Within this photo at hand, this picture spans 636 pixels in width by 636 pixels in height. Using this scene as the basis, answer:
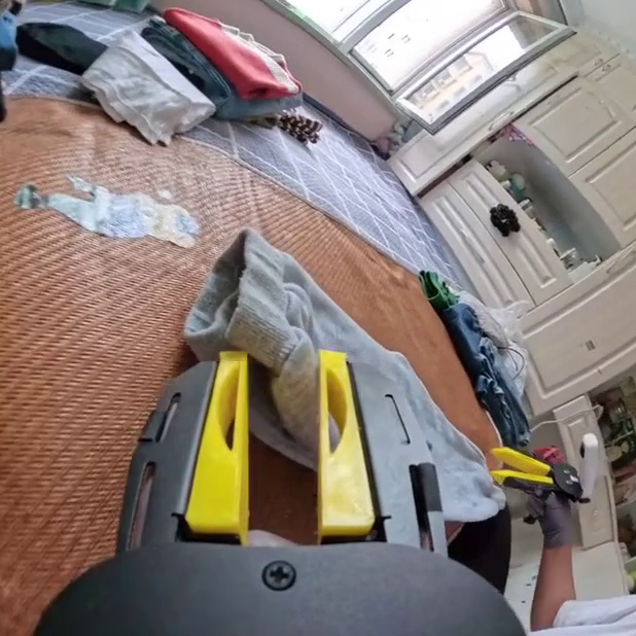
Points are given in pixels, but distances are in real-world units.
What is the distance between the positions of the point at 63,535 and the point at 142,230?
0.31 metres

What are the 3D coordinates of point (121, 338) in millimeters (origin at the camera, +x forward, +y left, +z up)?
(205, 162, -13)

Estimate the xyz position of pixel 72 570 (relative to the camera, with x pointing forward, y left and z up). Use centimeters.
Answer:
(8.5, 14.3, -14.7)

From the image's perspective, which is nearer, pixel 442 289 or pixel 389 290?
pixel 389 290

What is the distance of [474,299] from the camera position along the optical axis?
4.833ft

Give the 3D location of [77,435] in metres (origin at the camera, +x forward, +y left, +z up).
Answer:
(0.138, 0.159, -0.075)

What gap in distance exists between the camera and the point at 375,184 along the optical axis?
171.1cm

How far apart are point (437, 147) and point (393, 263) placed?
1.86 m

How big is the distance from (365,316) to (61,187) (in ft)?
1.79

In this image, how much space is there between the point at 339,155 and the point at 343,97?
1.18 meters

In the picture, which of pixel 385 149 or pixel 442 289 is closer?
pixel 442 289

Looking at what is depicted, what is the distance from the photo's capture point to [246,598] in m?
0.04

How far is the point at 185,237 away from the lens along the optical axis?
0.33m

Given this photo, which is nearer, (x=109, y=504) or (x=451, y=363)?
(x=109, y=504)

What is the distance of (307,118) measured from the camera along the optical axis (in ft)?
3.31

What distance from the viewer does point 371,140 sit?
2.53 meters

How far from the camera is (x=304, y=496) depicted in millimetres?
247

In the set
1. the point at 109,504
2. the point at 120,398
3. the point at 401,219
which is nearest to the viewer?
the point at 109,504

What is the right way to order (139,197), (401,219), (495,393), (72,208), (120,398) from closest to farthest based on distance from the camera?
(120,398), (72,208), (139,197), (495,393), (401,219)

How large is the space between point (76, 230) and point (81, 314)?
104 millimetres

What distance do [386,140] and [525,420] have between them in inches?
102.91

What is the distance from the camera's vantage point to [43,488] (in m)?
0.10

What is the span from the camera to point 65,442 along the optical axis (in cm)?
12.9
